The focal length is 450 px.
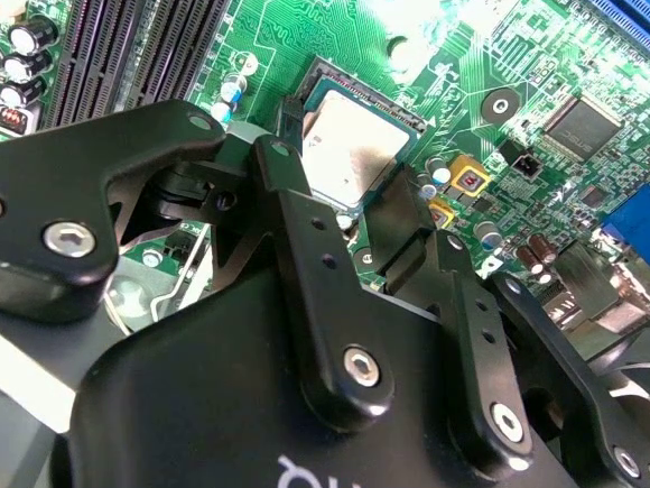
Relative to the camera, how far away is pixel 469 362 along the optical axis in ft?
0.270

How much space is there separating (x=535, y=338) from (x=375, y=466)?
0.067m

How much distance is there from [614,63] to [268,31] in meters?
0.106

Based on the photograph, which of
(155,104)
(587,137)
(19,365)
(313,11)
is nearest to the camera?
(19,365)

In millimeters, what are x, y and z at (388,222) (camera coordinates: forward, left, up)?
(146, -21, 7)

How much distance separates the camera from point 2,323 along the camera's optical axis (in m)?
0.061

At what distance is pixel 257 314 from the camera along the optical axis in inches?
2.92

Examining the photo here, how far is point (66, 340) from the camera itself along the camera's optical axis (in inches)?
2.51

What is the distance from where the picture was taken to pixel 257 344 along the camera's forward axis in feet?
0.228

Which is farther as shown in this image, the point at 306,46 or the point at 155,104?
the point at 306,46

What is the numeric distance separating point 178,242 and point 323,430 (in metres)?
0.124

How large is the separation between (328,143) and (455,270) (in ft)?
0.190

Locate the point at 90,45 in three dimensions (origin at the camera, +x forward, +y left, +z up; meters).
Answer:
(0.123, 0.067, 0.057)

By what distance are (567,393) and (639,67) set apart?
0.339 ft

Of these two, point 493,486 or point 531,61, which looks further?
point 531,61

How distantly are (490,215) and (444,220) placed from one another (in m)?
0.022

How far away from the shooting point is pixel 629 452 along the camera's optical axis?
9.1 centimetres

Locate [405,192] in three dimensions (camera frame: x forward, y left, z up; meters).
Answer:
(0.143, -0.026, 0.017)

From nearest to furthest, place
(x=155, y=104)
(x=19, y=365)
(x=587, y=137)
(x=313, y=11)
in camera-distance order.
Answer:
(x=19, y=365)
(x=155, y=104)
(x=313, y=11)
(x=587, y=137)

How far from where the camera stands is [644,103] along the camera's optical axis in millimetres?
144

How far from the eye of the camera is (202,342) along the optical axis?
6.5 centimetres

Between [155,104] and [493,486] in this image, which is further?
[155,104]

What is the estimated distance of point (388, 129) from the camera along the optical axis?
0.142 meters
